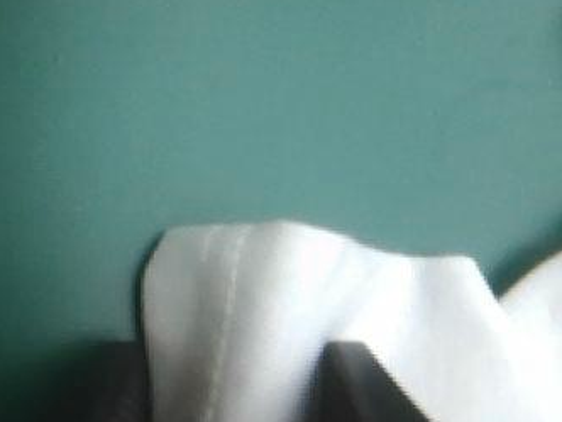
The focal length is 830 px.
Prompt: Quick one: depth of the spot at pixel 332,161? Reply in plain English.
Response: The distance between the lens and the spot at pixel 332,161 is 13.8 centimetres.

Prompt: the depth at the spot at pixel 327,246? Reply in plain English.
Response: The depth of the spot at pixel 327,246 is 12.8 centimetres.

Prompt: Depth estimate for the sleeve near 237,326, please. Reply in plain English.
Response: The sleeve near 237,326 sits 12.0 centimetres from the camera.

Prompt: Depth estimate for the spot at pixel 143,177, please. Reply in plain English.
Response: Looking through the camera, the spot at pixel 143,177 is about 12.6 centimetres away.

Prompt: Determine the distance from the spot at pixel 109,287 to the spot at pixel 332,161. Reply in plain English.
Response: Going straight from the spot at pixel 109,287 to the spot at pixel 332,161 covers 4.2 centimetres.

Prompt: what is distance between the spot at pixel 530,146 and the sleeve near 237,326
Reply in plain English.
Response: Between the spot at pixel 530,146 and the sleeve near 237,326, the distance is 6.6 centimetres.

Prompt: Which is farther out, the spot at pixel 530,146 or the spot at pixel 107,243? Reply in plain English.
Response: Seen from the camera, of the spot at pixel 530,146 and the spot at pixel 107,243 the further one is the spot at pixel 530,146.

